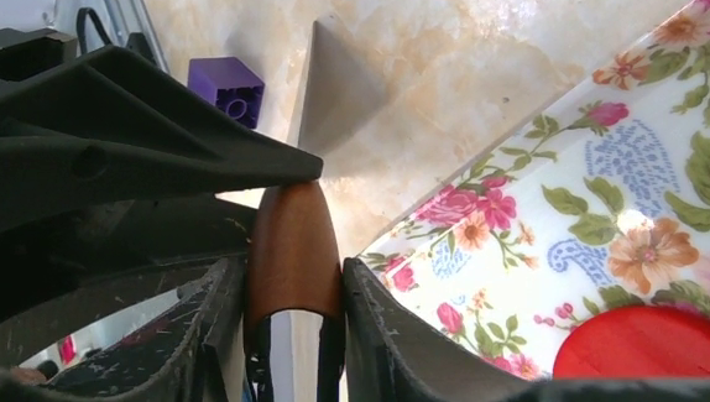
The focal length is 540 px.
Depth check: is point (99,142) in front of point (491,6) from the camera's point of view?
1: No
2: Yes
2
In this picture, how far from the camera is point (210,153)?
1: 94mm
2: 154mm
2
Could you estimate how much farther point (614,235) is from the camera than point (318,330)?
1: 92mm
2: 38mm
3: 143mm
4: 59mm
4
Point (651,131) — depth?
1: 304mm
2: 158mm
2
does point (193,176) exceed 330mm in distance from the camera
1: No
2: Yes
1
